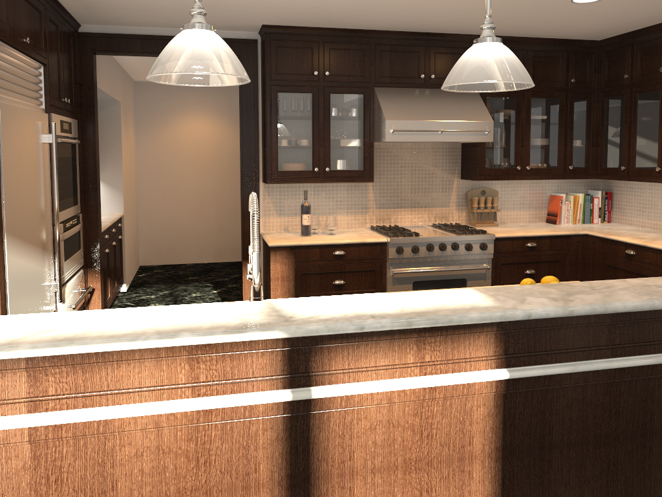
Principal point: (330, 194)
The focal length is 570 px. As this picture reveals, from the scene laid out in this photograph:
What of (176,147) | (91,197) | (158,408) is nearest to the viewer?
(158,408)

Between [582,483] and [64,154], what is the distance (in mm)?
3539

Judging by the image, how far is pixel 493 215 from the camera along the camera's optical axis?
17.4 ft

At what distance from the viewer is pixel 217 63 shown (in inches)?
65.7

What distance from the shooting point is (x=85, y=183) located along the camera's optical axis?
4.56 m

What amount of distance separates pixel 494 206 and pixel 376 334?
12.6 feet

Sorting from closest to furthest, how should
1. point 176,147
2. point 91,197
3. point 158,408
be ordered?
1. point 158,408
2. point 91,197
3. point 176,147

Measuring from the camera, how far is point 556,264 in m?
4.90

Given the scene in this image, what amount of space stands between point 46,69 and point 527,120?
3.83 meters

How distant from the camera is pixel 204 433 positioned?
1596 mm

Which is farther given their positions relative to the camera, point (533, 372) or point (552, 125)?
point (552, 125)

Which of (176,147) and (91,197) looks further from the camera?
(176,147)

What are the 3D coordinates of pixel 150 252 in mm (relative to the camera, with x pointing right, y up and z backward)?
(-2572, -828, -8125)

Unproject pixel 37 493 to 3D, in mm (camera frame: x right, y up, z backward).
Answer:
(-776, -788, -1507)

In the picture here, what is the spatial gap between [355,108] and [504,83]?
266 cm

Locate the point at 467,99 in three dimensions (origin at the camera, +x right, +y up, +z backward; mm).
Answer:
(1150, 803, -4823)

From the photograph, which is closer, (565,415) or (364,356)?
(364,356)

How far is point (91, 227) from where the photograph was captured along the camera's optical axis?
4593 mm

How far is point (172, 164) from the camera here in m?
8.11

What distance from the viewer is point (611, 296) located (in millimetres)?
1936

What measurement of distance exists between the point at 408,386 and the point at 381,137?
120 inches

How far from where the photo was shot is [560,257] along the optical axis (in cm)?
489

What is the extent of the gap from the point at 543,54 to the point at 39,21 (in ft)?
13.1
